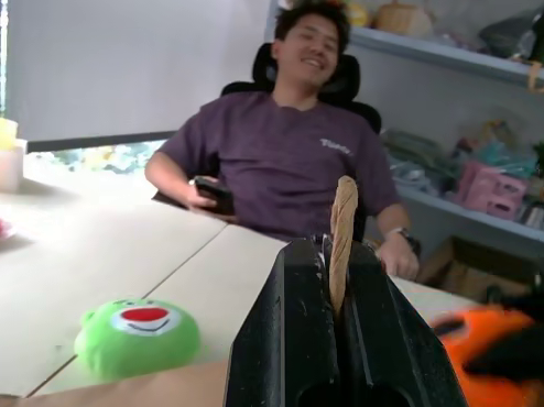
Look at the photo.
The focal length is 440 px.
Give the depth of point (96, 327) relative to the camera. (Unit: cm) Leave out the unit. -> 31.6
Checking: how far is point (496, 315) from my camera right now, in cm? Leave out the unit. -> 19.9
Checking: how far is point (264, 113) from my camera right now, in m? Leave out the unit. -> 1.141
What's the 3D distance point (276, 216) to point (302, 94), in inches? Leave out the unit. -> 13.1
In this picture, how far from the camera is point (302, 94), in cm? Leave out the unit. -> 112.9
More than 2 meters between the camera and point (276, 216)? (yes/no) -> No
